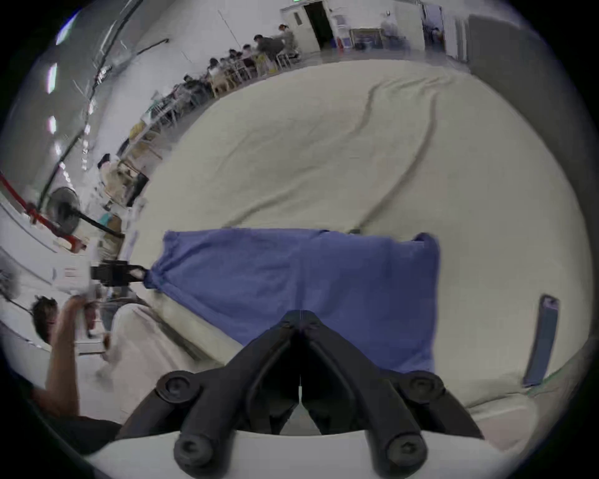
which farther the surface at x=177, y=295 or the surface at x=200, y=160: the surface at x=200, y=160
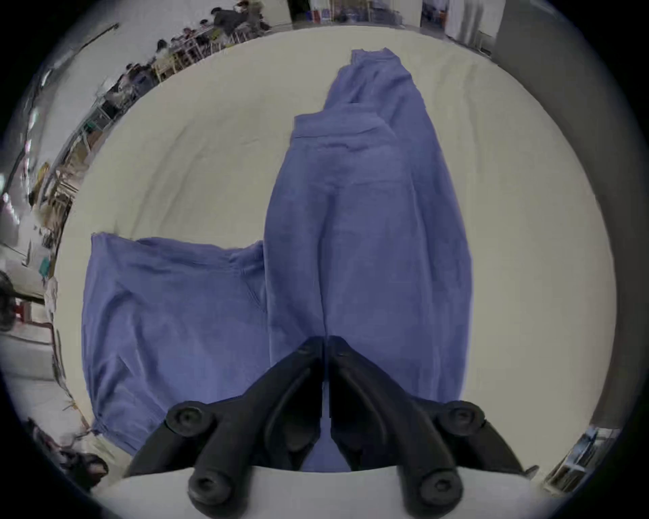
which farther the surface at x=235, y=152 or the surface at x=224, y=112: the surface at x=224, y=112
